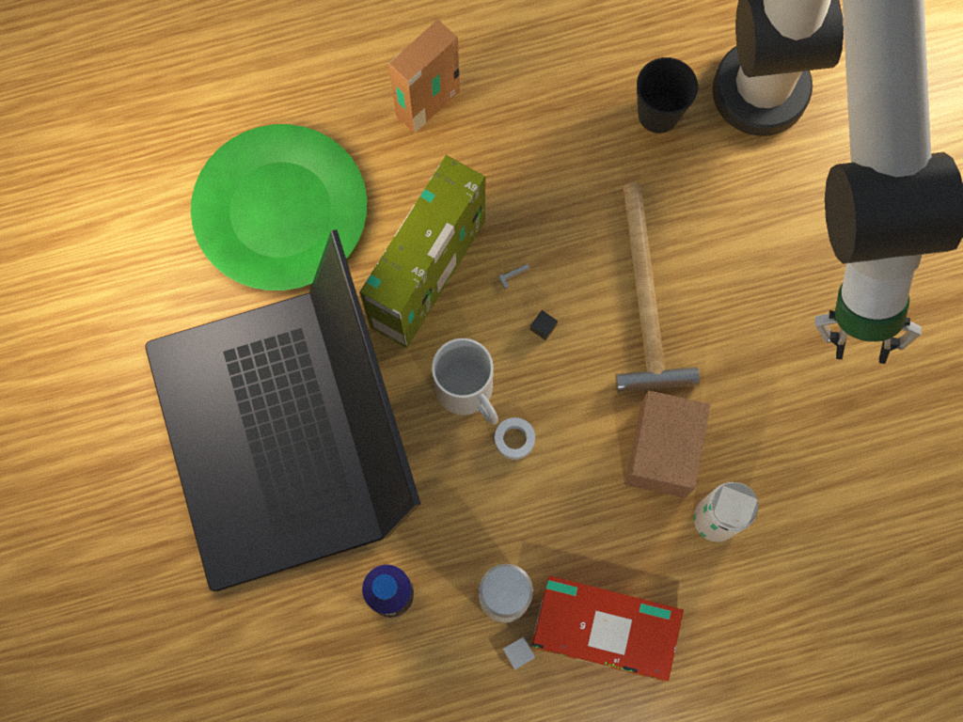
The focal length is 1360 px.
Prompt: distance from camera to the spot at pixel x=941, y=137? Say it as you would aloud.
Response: one hundred ninety-three centimetres

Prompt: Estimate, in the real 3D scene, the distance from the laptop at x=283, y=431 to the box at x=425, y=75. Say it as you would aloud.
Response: fifty-one centimetres

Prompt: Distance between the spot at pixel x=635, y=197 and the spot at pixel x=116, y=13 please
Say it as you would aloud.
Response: eighty centimetres

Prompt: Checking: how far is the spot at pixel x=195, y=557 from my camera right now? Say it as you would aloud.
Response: one hundred seventy-nine centimetres

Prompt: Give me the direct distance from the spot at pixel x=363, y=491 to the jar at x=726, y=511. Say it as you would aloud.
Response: forty-eight centimetres

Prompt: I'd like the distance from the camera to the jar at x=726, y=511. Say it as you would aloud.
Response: one hundred sixty-six centimetres

